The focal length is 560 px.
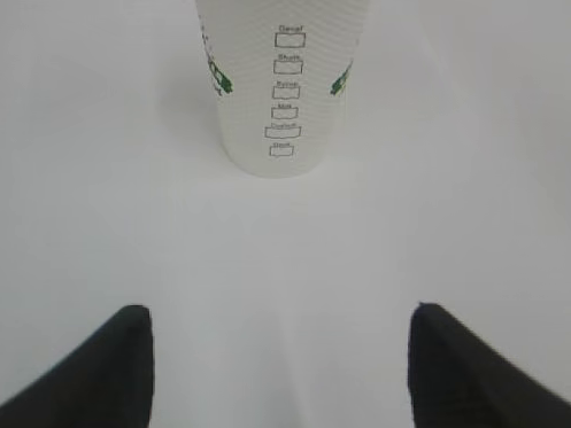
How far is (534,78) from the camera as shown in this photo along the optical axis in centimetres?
37.0

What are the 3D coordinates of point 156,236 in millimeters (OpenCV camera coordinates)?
(-62, 11, 269)

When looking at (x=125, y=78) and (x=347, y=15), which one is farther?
(x=125, y=78)

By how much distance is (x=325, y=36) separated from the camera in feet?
0.744

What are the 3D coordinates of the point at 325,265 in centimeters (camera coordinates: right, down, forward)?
(1.9, 2.4, 26.4)

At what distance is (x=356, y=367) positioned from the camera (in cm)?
23.1

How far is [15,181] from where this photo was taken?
0.287m

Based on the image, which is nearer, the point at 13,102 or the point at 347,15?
the point at 347,15

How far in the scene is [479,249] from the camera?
0.275 m

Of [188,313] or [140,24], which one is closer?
[188,313]

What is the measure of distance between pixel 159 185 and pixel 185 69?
0.338ft

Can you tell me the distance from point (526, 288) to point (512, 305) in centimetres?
1.3

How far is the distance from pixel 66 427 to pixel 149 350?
1.55 inches

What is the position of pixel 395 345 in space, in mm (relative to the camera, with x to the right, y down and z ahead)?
(46, 55, 239)

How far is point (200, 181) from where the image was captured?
0.967ft

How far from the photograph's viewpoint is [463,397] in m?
0.091

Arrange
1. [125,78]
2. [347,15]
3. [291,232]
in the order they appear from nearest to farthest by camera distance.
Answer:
[347,15] < [291,232] < [125,78]

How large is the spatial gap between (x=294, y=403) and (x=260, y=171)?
4.82 inches

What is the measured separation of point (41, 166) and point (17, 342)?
4.05 inches

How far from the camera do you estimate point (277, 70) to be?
0.237m

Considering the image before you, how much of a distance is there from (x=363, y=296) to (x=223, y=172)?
10.1 cm

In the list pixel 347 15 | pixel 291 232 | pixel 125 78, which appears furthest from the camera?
pixel 125 78

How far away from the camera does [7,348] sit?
0.227m
